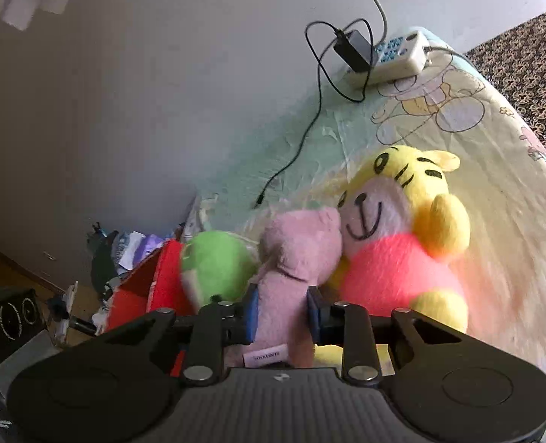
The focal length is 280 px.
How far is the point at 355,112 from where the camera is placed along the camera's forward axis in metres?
0.43

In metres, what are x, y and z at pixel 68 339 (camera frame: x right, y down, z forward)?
(-1.045, 0.593, 1.048)

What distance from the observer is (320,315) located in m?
0.10

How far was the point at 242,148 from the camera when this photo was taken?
0.74 metres

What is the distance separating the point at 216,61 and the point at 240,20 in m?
0.11

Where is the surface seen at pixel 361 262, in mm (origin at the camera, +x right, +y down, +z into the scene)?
(62, 29, 191)

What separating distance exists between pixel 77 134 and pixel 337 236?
0.91 m

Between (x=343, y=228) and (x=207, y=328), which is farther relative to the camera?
(x=343, y=228)

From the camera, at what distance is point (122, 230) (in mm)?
1134

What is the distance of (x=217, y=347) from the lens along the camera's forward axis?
68mm

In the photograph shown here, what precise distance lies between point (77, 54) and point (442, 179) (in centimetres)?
83.3

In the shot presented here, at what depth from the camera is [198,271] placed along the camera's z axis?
0.25 m

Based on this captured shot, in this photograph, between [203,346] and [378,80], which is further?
[378,80]

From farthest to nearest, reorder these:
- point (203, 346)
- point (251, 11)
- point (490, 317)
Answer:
point (251, 11) → point (490, 317) → point (203, 346)

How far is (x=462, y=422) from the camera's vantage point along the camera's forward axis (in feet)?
0.11

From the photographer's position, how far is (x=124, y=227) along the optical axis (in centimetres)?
111.2

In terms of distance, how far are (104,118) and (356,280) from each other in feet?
2.68

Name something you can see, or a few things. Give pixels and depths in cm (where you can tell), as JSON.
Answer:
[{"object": "pink plush toy", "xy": [294, 257]}, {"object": "white power strip", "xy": [391, 55], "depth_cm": 36.2}, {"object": "red shirt", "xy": [399, 250], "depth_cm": 17.1}, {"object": "red box", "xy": [139, 291], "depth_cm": 54.7}, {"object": "green plush", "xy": [217, 268], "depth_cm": 24.4}]
